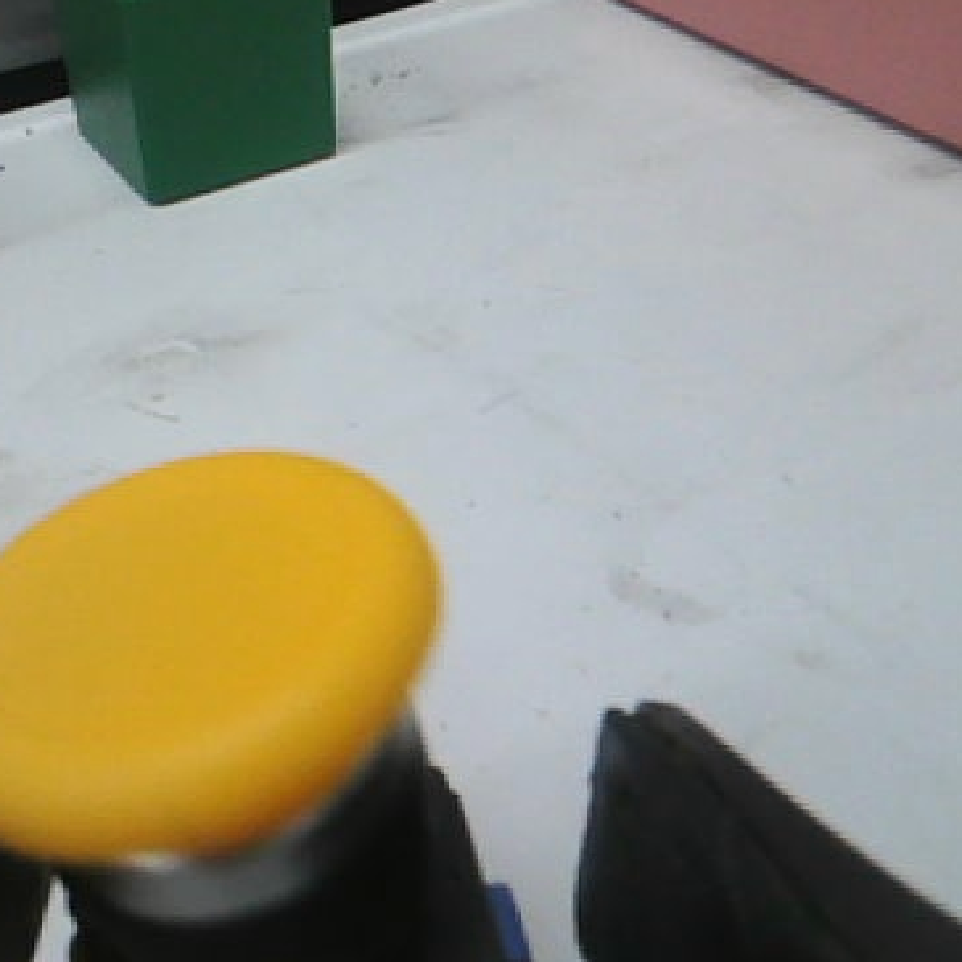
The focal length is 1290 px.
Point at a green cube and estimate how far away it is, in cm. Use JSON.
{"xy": [194, 11], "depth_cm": 27.3}
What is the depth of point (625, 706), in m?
0.182
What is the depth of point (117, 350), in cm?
25.4
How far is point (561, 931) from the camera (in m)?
0.155
